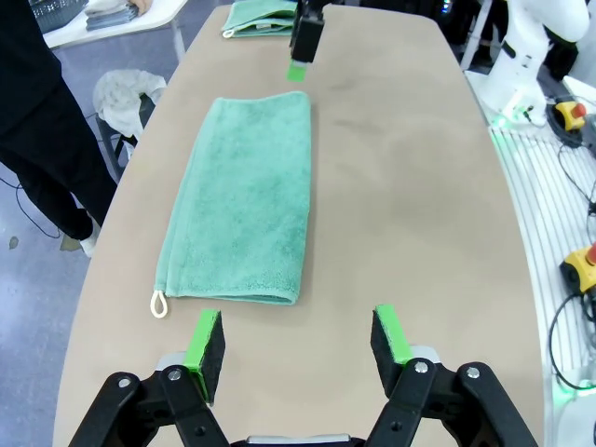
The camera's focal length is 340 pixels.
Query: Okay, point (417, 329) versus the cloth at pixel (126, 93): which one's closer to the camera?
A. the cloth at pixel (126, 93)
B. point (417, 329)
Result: B
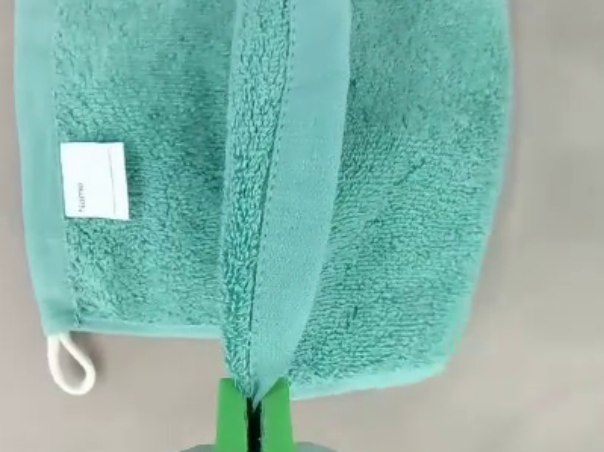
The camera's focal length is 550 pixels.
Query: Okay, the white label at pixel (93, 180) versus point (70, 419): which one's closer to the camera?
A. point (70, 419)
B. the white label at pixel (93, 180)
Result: B
